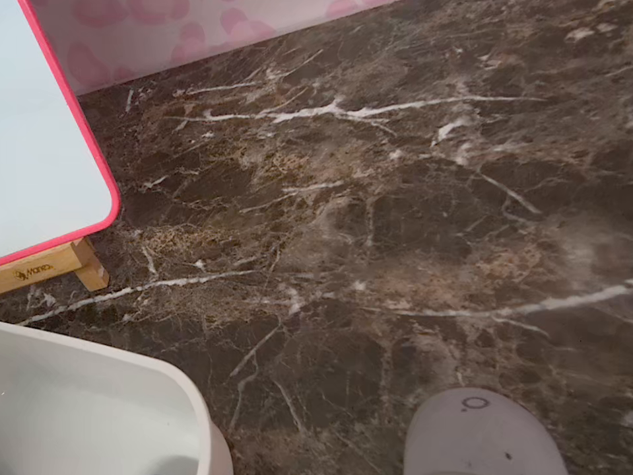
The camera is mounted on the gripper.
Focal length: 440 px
**I need to know: is the spot at pixel column 118, row 7 nearer the camera than the spot at pixel column 69, row 251 is? Yes or no?**
No.

**From the spot at pixel column 388, row 316, how far is the spot at pixel column 549, row 240? [cm] No need to be exact.**
10

**Is the spot at pixel column 233, row 307 more distant from the camera than 40 centimeters? Yes or no?**
No.

**what depth is the spot at pixel column 388, row 316 at
[cm] No need to be exact.**
29

**What's the z-distance of the spot at pixel column 40, row 207 from the camera? [cm] No need to be exact.**
31

**The spot at pixel column 12, row 440 is how far from the camera? [cm] No need to be exact.**
28

**Camera-to-spot at pixel column 549, row 240 range? [cm] No need to be exact.**
30

